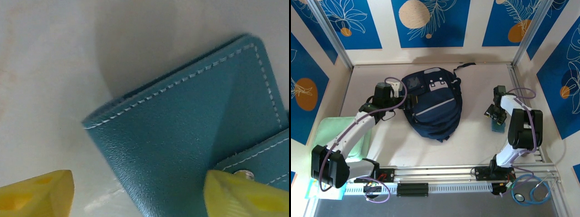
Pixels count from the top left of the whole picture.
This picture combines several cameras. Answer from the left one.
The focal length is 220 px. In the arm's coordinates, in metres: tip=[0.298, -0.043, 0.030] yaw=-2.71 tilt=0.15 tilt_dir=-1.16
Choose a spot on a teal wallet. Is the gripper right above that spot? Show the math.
Teal wallet: at (193, 154)
Going straight down, the gripper lands at: (139, 180)
Gap right in the image: about 0.022 m
Gap up in the image: about 0.012 m
Image right, in the arm's axes = (cos(yaw), sin(yaw)) = (cos(-2.71), sin(-2.71)) = (-0.908, -0.418)
Image up, in the arm's axes = (-sin(yaw), cos(yaw)) = (0.418, -0.908)
Move = gap right * image right + gap up * image up = 0.022 * (-0.908, -0.418) + 0.012 * (0.418, -0.908) = (-0.015, -0.020) m
New position = tip + move = (0.298, -0.043) + (-0.015, -0.020) = (0.283, -0.063) m
Length of the move = sqrt((-0.015)^2 + (-0.020)^2) = 0.025 m
Lined up (within 0.02 m)? 0.025 >= 0.02, so no
